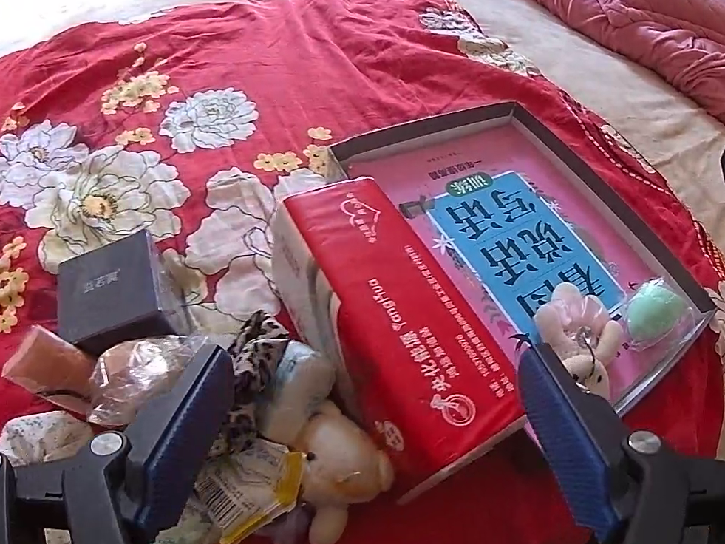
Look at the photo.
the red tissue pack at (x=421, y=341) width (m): 0.07
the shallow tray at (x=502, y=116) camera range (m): 0.47
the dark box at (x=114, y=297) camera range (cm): 24
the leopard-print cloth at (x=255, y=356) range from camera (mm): 208
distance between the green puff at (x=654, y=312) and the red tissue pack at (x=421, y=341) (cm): 21
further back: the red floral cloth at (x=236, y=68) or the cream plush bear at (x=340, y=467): red floral cloth
